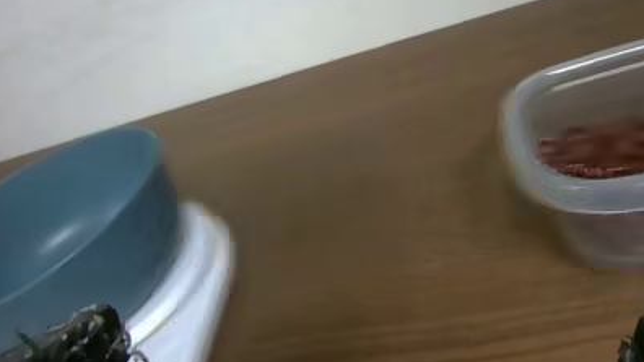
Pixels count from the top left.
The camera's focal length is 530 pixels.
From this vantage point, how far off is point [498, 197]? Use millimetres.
338
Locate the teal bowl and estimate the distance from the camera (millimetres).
[28, 242], 401 mm
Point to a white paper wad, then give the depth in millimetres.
Not found.
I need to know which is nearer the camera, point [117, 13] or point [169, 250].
point [169, 250]
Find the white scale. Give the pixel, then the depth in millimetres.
[191, 291], 340 mm
